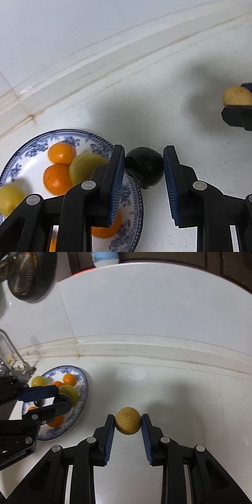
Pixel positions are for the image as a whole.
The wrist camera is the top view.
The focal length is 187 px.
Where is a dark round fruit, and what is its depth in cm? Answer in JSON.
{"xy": [145, 167], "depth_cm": 12.3}
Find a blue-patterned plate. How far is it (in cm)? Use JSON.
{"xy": [24, 155], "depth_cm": 23.4}
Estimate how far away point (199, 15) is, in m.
0.373
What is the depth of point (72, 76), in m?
0.298
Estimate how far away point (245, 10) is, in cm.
45.2
